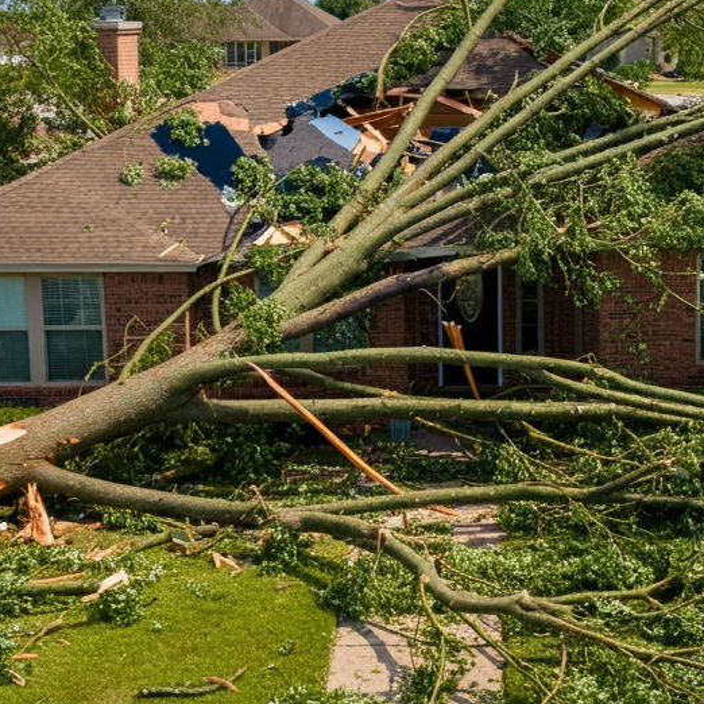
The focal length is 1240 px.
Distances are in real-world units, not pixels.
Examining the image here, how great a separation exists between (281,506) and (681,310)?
5.80m

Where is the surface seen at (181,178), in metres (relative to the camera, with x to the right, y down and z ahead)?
(-2.07, -2.13, 15.30)

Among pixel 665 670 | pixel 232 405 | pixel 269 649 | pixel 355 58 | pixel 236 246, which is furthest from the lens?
pixel 355 58

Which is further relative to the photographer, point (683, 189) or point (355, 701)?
point (683, 189)

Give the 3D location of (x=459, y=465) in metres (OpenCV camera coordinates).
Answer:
(1.12, 1.17, 12.90)

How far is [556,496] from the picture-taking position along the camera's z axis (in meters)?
10.5

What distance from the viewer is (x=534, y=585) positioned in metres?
9.48

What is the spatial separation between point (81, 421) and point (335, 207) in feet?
13.4

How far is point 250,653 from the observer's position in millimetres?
9215

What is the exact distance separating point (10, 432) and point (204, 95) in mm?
7031

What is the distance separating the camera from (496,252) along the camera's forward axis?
1262cm

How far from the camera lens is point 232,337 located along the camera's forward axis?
11935 mm

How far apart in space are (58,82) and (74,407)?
349 inches

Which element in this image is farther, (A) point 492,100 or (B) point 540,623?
(A) point 492,100

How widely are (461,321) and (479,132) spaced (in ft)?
9.40

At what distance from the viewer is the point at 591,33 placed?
624 inches

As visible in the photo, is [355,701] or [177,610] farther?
[177,610]

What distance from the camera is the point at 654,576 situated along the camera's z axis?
31.1 ft

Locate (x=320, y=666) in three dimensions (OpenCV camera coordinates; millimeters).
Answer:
(-209, 2208, 9001)

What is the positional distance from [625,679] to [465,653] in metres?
1.31

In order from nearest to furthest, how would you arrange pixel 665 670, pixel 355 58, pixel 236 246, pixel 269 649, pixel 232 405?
pixel 665 670 < pixel 269 649 < pixel 232 405 < pixel 236 246 < pixel 355 58

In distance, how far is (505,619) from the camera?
938 cm

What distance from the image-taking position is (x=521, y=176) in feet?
41.1
